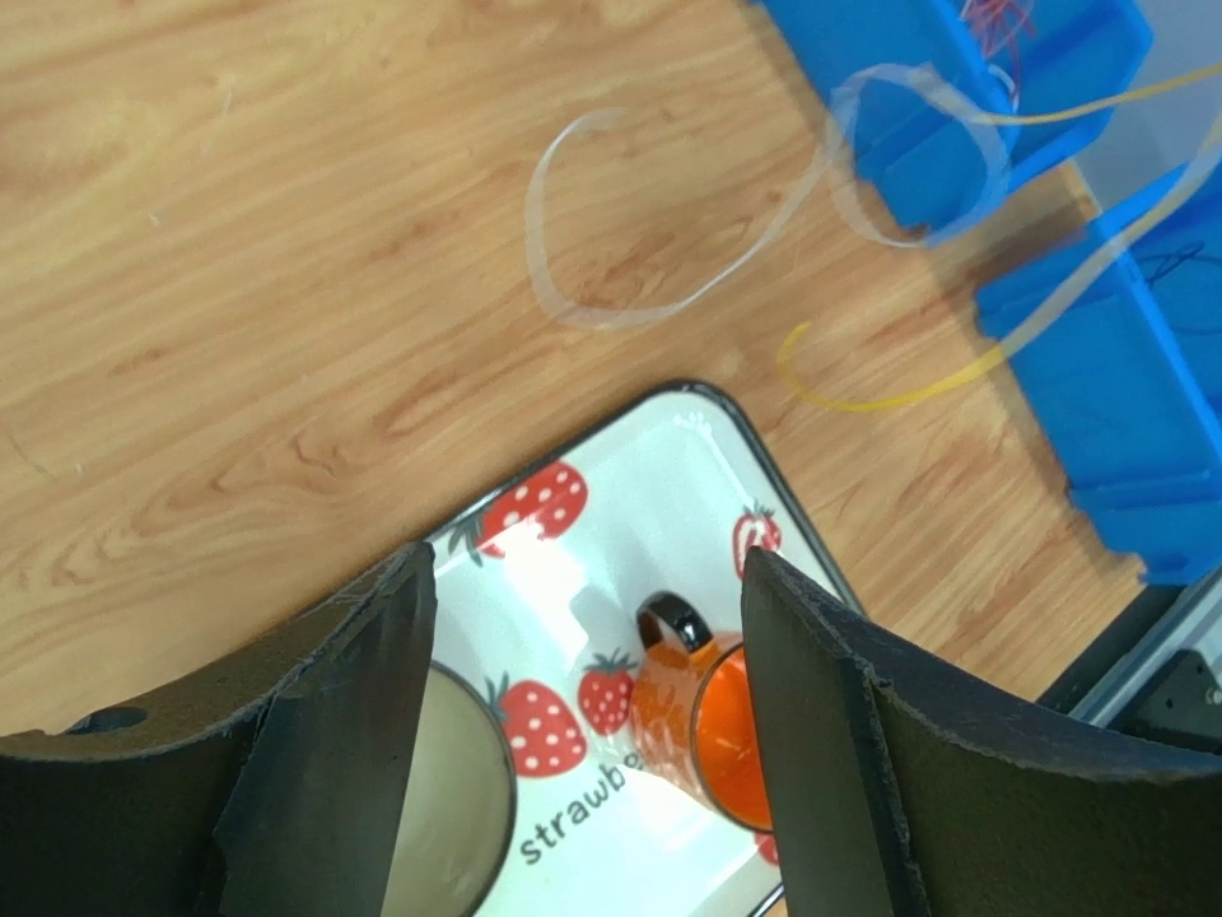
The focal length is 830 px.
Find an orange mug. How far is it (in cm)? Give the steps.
Location: (690, 696)
Edges: (672, 594), (706, 804)
Size in pixels = √((706 - 672)² + (804 - 594)²) = 213 px
True size ≈ 9.2 cm
Distance from the camera = focal length × true size / size in pixels = 830 × 9.2 / 213 = 35.8 cm
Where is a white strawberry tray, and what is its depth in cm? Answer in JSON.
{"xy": [628, 520], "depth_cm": 45.3}
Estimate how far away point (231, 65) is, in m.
0.418
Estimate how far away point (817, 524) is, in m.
0.499
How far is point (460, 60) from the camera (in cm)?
46.2
